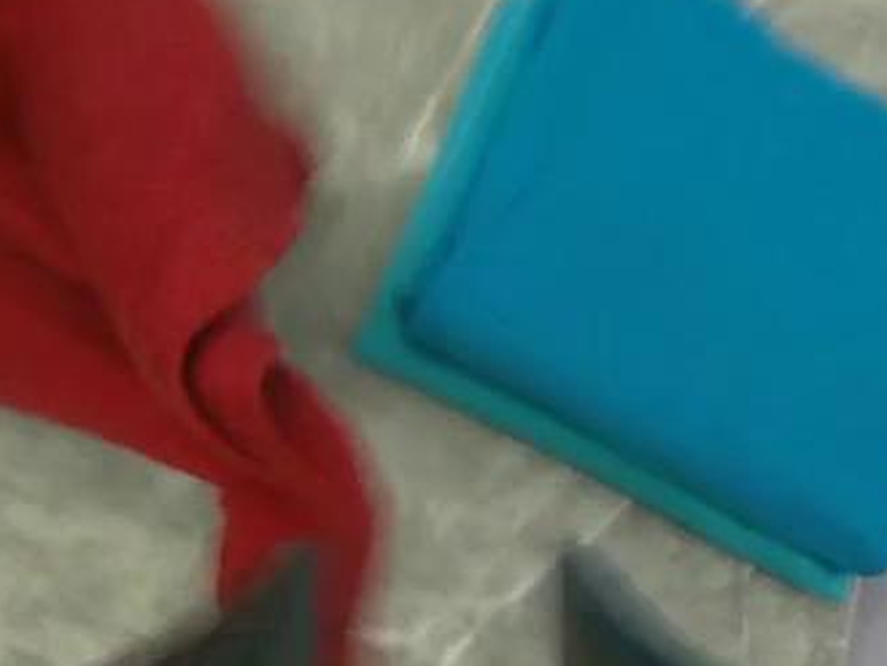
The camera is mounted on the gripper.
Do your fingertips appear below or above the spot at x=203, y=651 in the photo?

above

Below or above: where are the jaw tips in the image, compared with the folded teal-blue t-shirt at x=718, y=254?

below

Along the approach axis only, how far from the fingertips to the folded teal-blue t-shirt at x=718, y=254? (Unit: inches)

approx. 9.8 inches

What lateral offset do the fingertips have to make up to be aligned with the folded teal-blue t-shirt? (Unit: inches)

right by 4.1 inches

